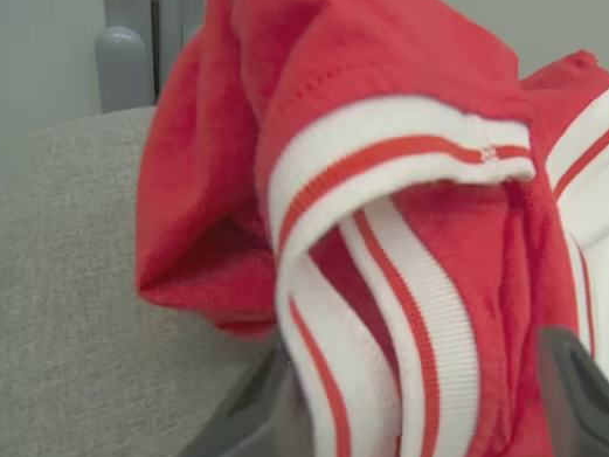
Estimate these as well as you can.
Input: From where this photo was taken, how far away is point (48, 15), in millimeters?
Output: I'd say 517 millimeters.
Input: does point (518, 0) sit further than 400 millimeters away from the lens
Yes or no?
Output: Yes
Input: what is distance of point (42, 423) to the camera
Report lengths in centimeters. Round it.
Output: Point (42, 423) sits about 16 centimeters away.
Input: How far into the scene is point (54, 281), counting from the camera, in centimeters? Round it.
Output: Roughly 20 centimeters.
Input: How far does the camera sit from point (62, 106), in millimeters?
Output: It's 567 millimeters away.
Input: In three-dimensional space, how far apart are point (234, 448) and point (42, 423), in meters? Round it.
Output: About 0.11 meters apart.
